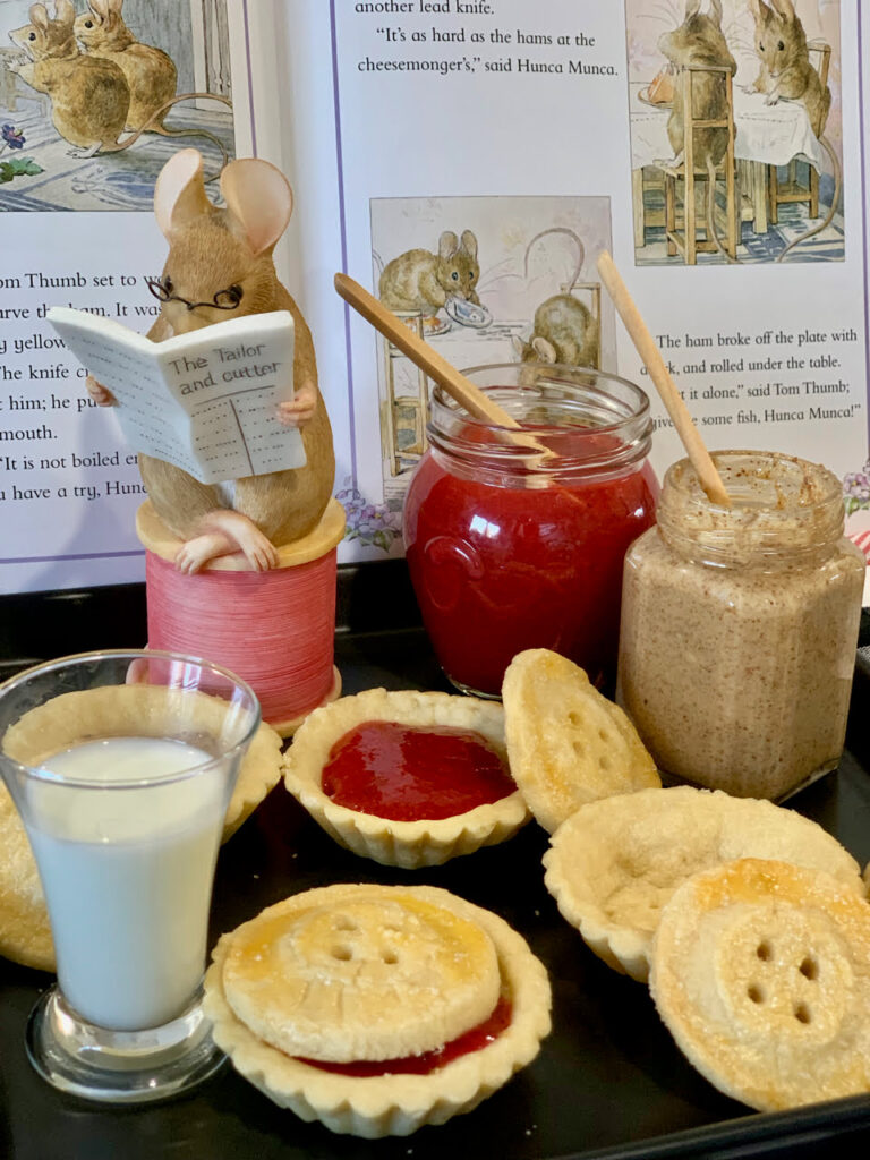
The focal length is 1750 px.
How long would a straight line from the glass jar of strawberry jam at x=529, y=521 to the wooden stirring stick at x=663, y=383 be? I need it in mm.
approx. 57 mm
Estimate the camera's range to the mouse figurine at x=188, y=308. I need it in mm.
approx. 486 mm
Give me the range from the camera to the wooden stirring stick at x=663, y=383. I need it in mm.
approx. 524 mm
